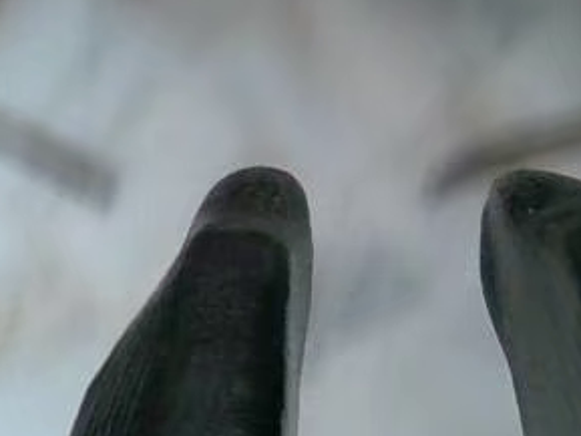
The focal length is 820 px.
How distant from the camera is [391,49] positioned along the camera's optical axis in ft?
3.129

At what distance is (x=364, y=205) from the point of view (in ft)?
2.842

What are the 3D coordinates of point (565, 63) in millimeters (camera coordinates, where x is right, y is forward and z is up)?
(305, 906, 171)

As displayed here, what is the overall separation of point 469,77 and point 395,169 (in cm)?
14.2

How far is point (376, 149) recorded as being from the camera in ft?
2.932

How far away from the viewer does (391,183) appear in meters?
0.872

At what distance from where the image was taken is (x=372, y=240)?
2.782 ft

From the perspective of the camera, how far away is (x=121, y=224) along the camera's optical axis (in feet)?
2.978

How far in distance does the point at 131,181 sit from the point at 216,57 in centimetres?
19.1

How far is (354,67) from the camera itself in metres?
0.950

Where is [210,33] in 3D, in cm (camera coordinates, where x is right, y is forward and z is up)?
(-10.1, 101.9, 22.9)

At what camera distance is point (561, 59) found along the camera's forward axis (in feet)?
2.984

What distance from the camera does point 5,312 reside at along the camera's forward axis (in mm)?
884

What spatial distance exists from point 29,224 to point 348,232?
14.58 inches

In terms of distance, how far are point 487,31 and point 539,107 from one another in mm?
117

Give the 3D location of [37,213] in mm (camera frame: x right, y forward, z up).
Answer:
(-294, 936, 4)
